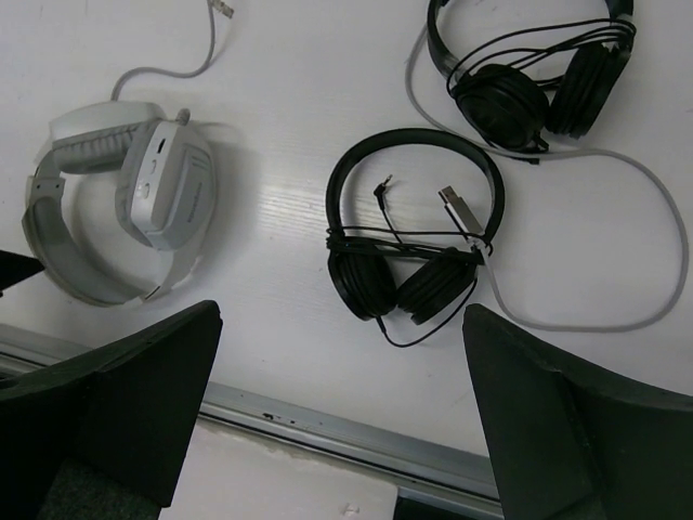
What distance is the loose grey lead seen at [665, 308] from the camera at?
Approx. 342 millimetres.
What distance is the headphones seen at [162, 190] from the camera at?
Approx. 354 millimetres.
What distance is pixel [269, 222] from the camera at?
Approx. 425 millimetres.
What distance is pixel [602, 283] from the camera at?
Approx. 354 millimetres.
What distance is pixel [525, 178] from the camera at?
Approx. 367 millimetres.
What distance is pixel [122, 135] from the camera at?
Approx. 374 millimetres.
